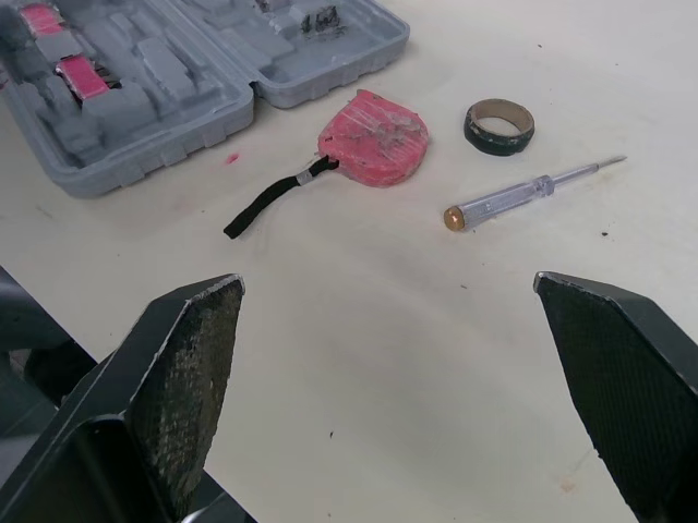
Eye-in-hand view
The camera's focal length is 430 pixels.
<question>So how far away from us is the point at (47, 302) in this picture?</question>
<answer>roughly 19.7 cm</answer>
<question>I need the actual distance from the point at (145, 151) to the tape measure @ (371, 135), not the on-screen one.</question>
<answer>roughly 12.8 cm</answer>
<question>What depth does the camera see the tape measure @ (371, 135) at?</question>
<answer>roughly 25.7 cm</answer>
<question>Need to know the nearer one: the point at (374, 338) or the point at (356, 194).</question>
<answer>the point at (374, 338)</answer>
